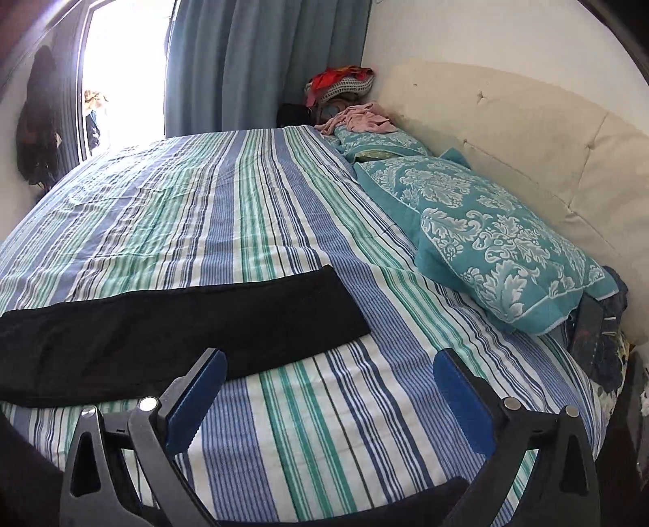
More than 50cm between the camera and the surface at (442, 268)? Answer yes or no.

No

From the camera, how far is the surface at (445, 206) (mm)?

Approx. 405mm

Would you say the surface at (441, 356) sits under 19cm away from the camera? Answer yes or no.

Yes

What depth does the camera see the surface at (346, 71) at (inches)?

Approx. 57.8in

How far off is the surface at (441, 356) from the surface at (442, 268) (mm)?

Approx. 290mm

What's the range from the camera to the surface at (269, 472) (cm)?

Approx. 16.0cm

